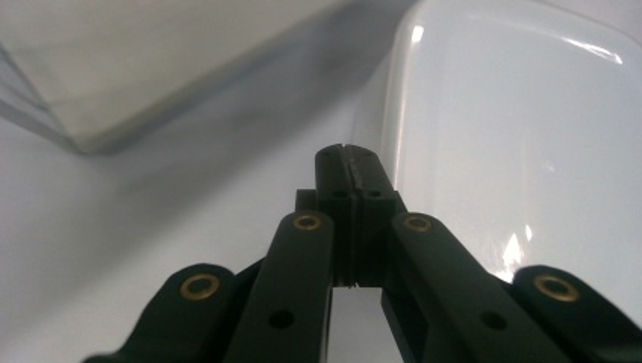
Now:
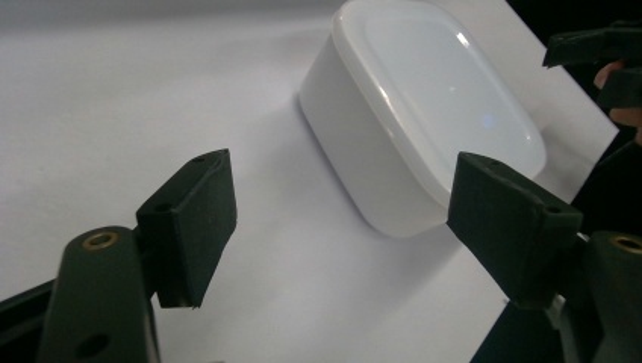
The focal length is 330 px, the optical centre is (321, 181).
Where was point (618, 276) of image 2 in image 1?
on the gripper
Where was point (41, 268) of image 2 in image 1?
out of view
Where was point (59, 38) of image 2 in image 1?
[283, 161]
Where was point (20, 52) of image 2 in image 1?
[262, 192]
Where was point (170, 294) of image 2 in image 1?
on the gripper
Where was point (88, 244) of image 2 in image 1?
on the gripper
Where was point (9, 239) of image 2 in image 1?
out of view
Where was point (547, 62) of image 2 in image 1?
out of view
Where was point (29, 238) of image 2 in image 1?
out of view
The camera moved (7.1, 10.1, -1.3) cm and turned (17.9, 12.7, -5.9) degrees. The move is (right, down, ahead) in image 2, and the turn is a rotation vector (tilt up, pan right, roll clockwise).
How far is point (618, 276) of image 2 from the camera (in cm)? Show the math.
Match in image 1: it moves with the camera, so can't triangulate
Depth ≈ 5.7 cm
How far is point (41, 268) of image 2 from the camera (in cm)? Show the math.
Match in image 1: out of view, so can't triangulate
Depth ≈ 11.4 cm
